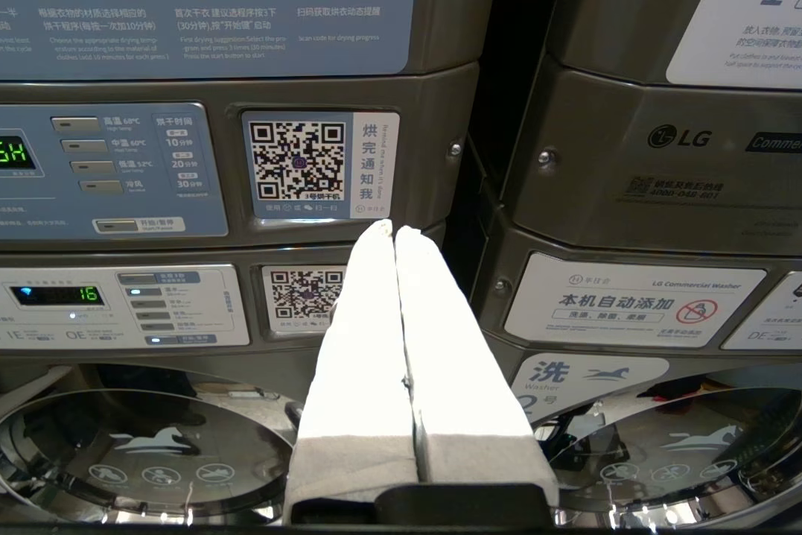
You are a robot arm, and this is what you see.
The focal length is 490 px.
Q1. How wide is the QR sticker at pixel [297, 147], so I know how far to open the claw? (in centimetres)
A1. approx. 6 centimetres

Q2. Estimate the distance from the camera to the printed label at pixel [584, 302]. (in centimetres)
A2. approx. 43 centimetres

Q3. Please tell me whether the paper label at pixel [561, 381] or the white QR-code sticker at pixel [304, 287] is farther from the camera.
A3. the paper label

Q4. i need the depth for the QR sticker at pixel [297, 147]
(in centimetres)
A4. approx. 32 centimetres

